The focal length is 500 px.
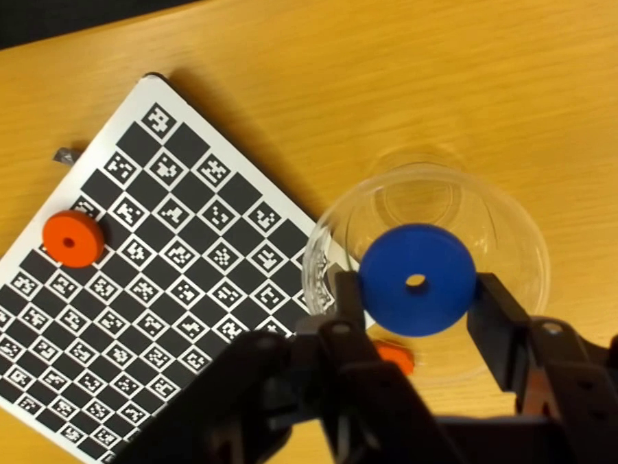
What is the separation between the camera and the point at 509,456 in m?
0.086

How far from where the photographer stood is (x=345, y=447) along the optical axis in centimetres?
10.4

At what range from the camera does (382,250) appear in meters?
0.164

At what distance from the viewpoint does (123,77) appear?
30.1 cm

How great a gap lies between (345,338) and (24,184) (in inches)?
11.89

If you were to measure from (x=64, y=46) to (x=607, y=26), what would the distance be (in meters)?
0.296

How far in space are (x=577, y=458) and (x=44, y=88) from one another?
335 mm

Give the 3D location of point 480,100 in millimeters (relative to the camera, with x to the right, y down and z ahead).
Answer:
(93, -71, 269)

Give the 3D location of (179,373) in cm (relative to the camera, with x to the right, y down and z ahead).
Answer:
(-9.4, 10.3, 36.7)

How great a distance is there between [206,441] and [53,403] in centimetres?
37.1

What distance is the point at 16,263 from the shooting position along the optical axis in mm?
342

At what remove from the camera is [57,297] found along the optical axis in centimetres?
35.0

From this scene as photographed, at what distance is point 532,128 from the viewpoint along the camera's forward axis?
0.269 m

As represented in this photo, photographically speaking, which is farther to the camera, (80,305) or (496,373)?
(80,305)

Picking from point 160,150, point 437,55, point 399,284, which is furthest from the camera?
point 160,150

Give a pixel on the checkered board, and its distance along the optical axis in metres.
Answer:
[201, 260], 0.322 metres

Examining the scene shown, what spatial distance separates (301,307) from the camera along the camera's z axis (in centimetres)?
32.7

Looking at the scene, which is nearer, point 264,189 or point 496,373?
point 496,373
